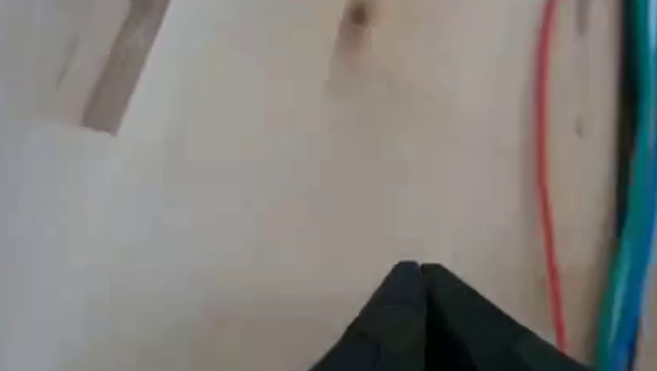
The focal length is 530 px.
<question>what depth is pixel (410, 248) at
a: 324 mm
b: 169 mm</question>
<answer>b: 169 mm</answer>
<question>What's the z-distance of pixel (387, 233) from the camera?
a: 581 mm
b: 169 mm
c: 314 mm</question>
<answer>b: 169 mm</answer>
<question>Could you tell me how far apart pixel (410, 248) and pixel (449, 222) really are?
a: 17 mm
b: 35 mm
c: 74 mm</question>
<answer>a: 17 mm</answer>
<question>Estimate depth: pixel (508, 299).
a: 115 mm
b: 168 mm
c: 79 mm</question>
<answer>b: 168 mm</answer>
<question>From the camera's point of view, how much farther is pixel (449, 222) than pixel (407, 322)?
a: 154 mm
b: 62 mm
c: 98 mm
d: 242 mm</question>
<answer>c: 98 mm</answer>
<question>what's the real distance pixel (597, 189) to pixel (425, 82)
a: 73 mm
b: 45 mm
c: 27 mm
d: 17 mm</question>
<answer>a: 73 mm</answer>
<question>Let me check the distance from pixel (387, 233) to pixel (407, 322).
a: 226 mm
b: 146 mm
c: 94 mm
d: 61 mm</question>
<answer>c: 94 mm</answer>
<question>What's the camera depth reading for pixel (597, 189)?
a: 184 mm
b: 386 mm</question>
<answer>a: 184 mm</answer>
